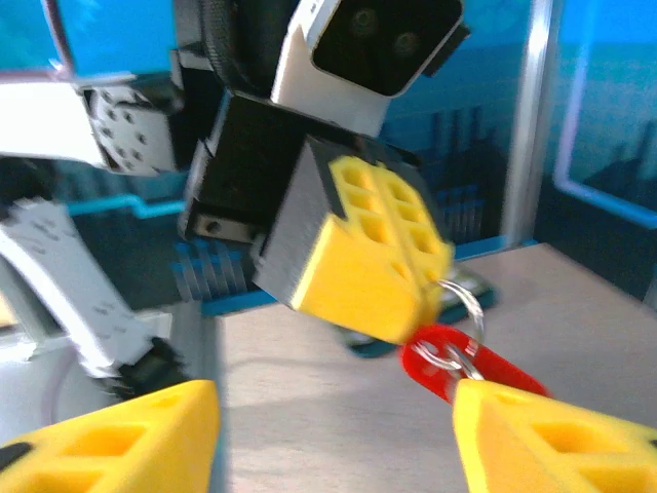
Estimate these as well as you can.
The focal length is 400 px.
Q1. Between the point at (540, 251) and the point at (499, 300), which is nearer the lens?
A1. The point at (499, 300).

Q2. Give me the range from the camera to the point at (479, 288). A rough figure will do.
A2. Around 74 centimeters.

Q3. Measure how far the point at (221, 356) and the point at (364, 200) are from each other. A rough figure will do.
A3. Around 60 centimeters.

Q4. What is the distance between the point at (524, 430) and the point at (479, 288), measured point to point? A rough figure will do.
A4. Around 72 centimeters.

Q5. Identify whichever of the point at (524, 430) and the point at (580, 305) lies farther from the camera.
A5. The point at (580, 305).

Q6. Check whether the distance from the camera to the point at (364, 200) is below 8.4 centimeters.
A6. No.

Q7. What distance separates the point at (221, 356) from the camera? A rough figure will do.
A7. Around 67 centimeters.

